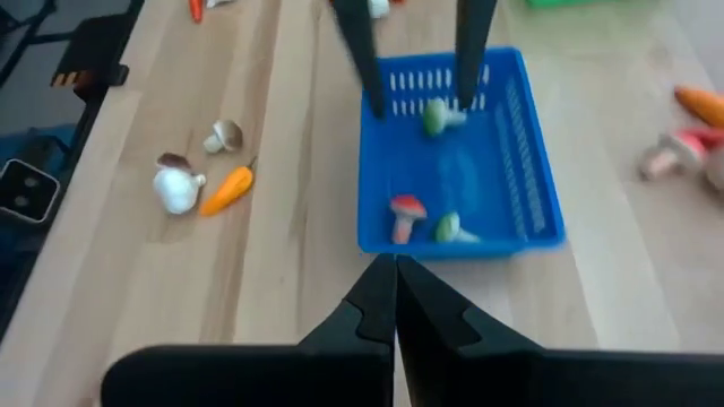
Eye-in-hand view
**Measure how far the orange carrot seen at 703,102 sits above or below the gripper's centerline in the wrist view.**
In the end effector frame, the vertical misalignment between the approach axis and the orange carrot seen at 703,102 is 3.2 centimetres up.

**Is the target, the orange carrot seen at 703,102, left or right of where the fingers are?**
The orange carrot seen at 703,102 lies to the gripper's right.

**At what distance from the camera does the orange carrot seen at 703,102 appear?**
The range from the camera to the orange carrot seen at 703,102 is 27.4 centimetres.

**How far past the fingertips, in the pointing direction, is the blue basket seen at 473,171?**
Along the tool axis, the blue basket sits beyond the tool tip by 17.8 centimetres.

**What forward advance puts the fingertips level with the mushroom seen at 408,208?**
Counting only the direction the gripper points, the mushroom seen at 408,208 is ahead of the jaw tips by 13.8 centimetres.

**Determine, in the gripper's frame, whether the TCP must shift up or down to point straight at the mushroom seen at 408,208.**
To aim directly at the mushroom seen at 408,208, the end effector must shift, in its own frame, down.

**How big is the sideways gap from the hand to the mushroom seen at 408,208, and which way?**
The lateral shift required before the jaws line up with the mushroom seen at 408,208 is 2.0 centimetres right.

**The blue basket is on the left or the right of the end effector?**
Compared with the jaws, the blue basket is off to the right.

